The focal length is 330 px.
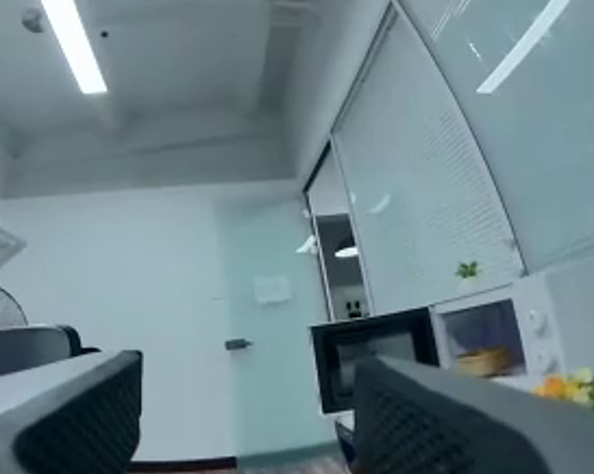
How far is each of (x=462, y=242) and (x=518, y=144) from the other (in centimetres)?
42.6

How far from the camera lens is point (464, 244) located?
3.924 ft

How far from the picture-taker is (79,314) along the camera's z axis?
2.395 meters

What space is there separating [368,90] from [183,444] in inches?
111.41

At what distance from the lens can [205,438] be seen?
235.2 centimetres

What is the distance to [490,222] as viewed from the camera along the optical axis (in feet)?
3.459

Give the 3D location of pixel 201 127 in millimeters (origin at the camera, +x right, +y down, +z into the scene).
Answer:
(-970, -1131, 3143)

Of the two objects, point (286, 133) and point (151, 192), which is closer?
point (151, 192)

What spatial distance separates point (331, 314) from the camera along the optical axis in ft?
9.226

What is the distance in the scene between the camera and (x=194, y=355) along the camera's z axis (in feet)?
8.233

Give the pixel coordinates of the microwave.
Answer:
(547, 320)

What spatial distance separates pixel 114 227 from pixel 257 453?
226.7 centimetres

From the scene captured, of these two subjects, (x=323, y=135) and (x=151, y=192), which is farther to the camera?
(x=151, y=192)

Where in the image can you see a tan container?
(484, 359)

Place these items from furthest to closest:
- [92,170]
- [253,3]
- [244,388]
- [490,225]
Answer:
[92,170] > [244,388] > [253,3] > [490,225]

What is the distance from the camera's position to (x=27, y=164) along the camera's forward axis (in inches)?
105.01

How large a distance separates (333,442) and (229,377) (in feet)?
3.255

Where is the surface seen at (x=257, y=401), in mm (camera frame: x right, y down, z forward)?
(-278, 1312, 2501)

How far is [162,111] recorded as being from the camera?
307.5cm
